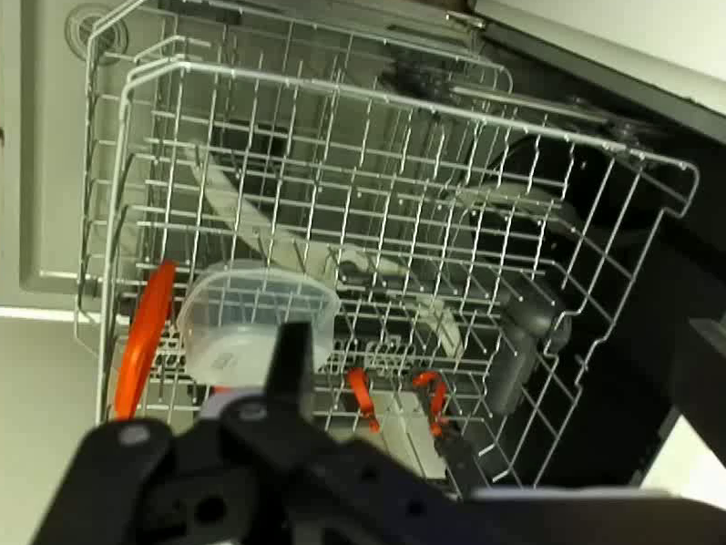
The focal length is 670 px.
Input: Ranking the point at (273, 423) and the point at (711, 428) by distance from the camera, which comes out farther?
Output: point at (711, 428)
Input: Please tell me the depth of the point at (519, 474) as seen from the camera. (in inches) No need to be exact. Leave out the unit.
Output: 36
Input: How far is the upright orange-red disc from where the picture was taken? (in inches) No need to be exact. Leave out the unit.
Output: 27
